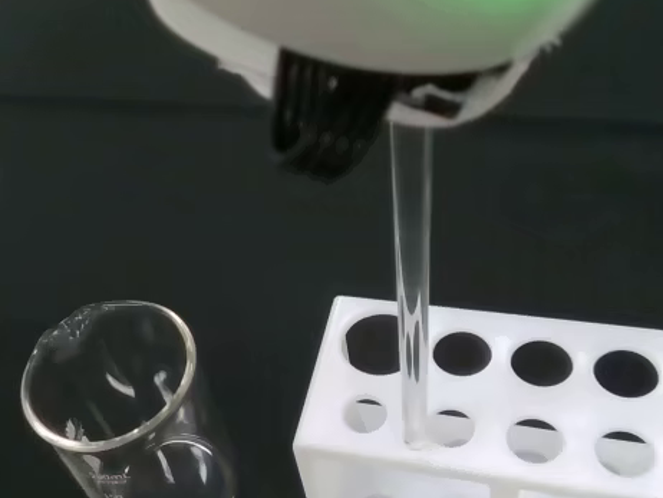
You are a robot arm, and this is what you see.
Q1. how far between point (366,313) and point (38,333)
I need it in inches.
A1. 8.6 in

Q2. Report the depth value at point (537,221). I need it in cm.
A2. 49.4 cm

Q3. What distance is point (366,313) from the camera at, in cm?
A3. 35.0 cm

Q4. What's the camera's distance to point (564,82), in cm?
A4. 57.2 cm

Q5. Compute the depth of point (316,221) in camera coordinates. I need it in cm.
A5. 51.3 cm

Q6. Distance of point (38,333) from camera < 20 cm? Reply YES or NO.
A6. NO

